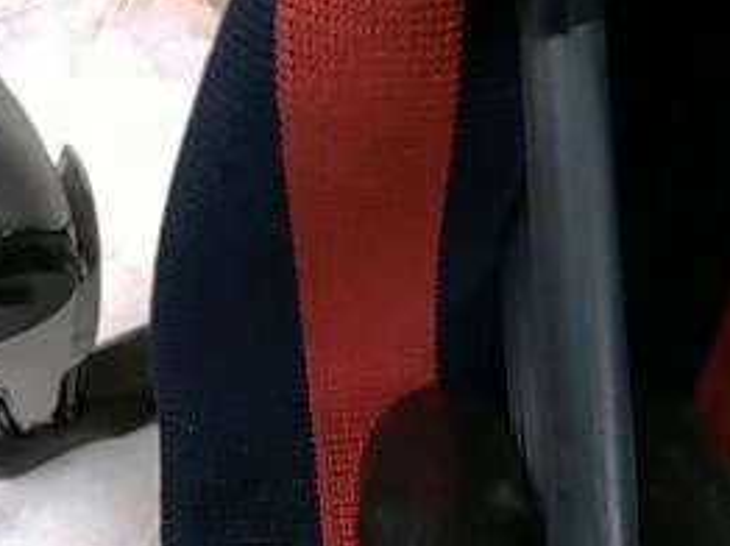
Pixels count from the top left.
- depth at the surface at x=344, y=449: 0.106 m
- depth of the surface at x=263, y=254: 0.107 m
- Distance (the surface at x=57, y=310, the surface at x=68, y=483): 0.344 m
- proximity winner the surface at x=68, y=483 vs the surface at x=57, y=310: The surface at x=57, y=310
- depth to the surface at x=491, y=174: 0.092 m
- the surface at x=293, y=207 camera range: 0.103 m
- depth of the surface at x=246, y=385: 0.111 m
- measured distance the surface at x=263, y=254 to the surface at x=491, y=174: 0.025 m
